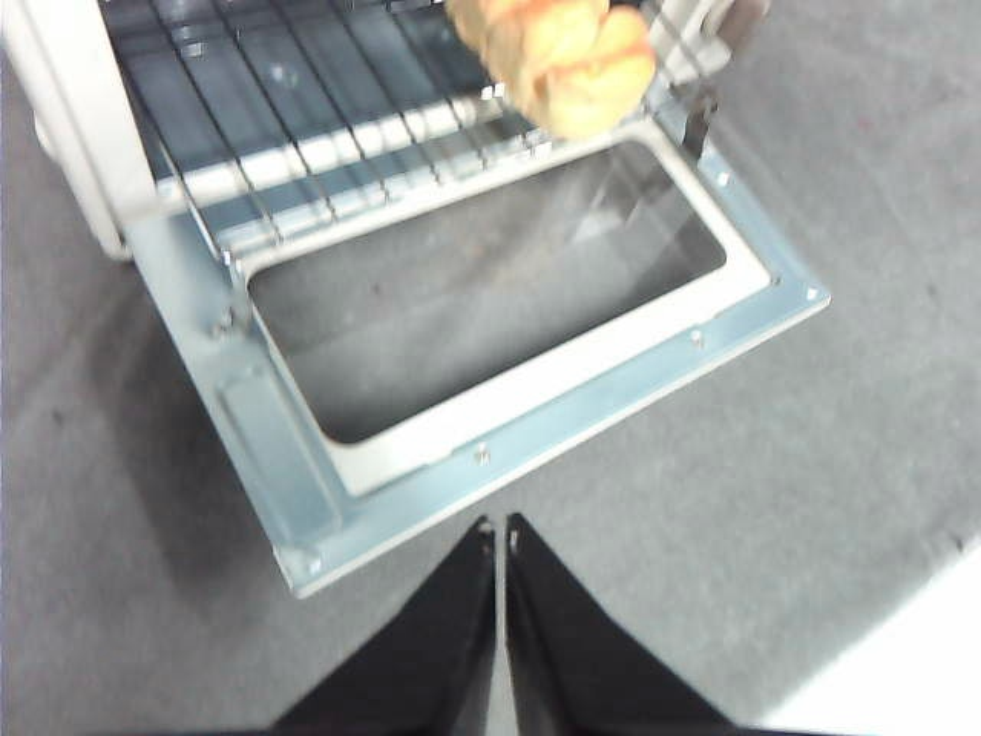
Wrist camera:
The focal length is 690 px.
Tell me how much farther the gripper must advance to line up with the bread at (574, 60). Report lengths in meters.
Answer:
Roughly 0.189 meters.
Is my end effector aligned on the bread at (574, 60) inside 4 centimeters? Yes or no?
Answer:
No.
